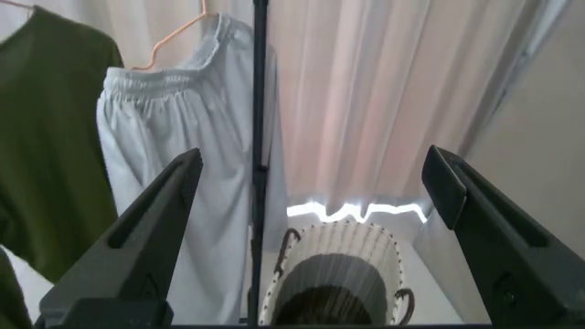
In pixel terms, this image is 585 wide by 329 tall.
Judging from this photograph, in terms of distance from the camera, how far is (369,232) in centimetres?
96.8

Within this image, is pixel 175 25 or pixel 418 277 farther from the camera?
pixel 418 277

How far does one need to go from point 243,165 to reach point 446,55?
3.587 ft

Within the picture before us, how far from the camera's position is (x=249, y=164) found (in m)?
0.660

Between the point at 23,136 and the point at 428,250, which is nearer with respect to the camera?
the point at 23,136

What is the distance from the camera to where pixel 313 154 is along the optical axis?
1.459 m

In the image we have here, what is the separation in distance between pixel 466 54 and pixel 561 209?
0.712 meters

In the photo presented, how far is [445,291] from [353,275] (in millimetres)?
544

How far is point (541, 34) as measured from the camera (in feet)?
3.313

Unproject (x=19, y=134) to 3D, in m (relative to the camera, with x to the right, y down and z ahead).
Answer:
(-0.447, -0.049, 0.489)

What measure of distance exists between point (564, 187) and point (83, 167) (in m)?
1.318

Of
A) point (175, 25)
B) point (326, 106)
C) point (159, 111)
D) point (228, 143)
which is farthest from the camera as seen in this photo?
point (326, 106)

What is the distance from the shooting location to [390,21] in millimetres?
1148

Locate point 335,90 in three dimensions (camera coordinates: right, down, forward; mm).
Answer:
(207, -318, 1268)

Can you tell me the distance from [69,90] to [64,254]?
0.335 m

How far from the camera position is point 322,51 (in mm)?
1167

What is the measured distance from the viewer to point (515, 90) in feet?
3.500

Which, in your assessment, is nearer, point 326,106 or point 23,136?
point 23,136

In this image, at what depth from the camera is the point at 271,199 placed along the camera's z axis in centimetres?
76.3

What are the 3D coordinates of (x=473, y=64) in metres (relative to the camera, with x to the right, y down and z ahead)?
(0.804, -0.431, 1.261)

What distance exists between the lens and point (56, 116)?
1.757 feet

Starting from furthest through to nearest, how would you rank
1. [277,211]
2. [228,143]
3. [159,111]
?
[277,211]
[228,143]
[159,111]

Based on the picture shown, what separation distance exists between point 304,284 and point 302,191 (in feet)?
2.134
